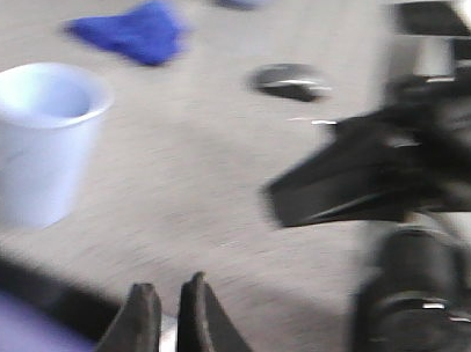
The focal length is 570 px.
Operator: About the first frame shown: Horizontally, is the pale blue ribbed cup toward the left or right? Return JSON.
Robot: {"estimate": "left"}
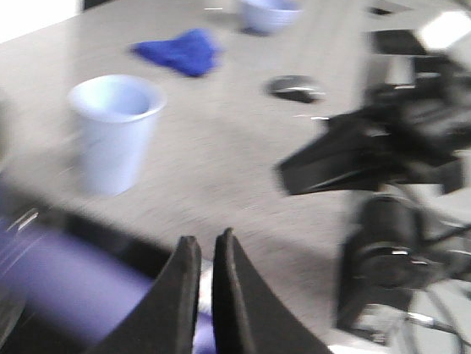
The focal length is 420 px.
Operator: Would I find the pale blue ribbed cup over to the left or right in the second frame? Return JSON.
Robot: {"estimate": "left"}
